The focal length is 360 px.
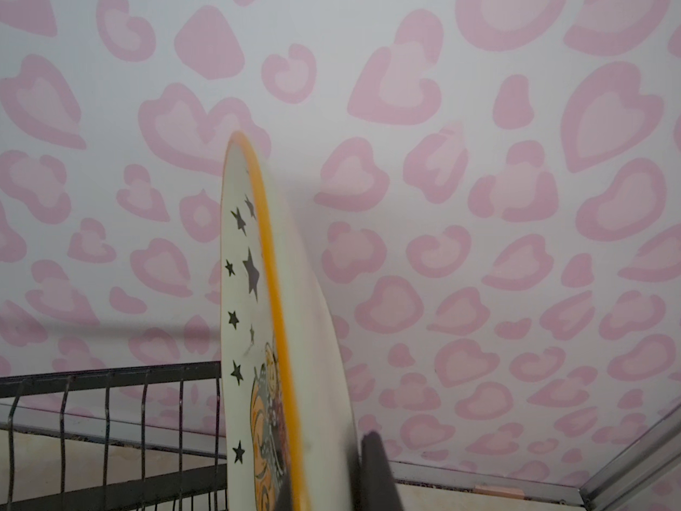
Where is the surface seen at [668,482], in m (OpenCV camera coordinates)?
(0.430, 0.277, 0.483)

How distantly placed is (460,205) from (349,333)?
0.172m

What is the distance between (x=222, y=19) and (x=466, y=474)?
59.2cm

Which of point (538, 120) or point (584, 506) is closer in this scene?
point (538, 120)

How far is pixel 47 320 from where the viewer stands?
383 mm

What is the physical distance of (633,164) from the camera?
0.299 m

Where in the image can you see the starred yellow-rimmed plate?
[250,283]

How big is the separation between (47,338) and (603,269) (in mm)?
585

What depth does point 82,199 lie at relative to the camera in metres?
0.312

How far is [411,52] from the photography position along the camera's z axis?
0.258 m

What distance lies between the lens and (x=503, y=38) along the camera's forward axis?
25.4cm

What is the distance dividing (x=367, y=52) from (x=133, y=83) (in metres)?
0.175

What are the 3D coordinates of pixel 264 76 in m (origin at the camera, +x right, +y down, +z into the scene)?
(-0.056, -0.123, 0.266)

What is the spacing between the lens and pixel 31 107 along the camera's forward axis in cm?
27.4

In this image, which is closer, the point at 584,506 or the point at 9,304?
the point at 9,304

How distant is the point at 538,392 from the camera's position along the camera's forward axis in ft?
1.468

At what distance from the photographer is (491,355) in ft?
1.361

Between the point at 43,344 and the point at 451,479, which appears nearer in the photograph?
the point at 43,344
